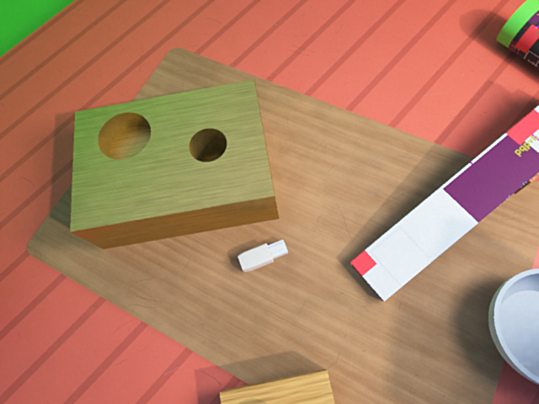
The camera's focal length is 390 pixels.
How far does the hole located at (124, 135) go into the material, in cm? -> 2.3
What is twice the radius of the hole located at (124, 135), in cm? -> 4.9
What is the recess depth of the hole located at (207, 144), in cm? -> 3.9
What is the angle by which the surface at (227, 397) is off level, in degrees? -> 0
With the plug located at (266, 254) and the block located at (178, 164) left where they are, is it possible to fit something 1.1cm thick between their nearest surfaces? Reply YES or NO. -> YES.
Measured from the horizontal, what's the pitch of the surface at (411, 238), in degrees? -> 10
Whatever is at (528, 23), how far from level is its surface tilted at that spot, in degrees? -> 41
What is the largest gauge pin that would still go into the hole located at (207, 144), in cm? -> 3.4
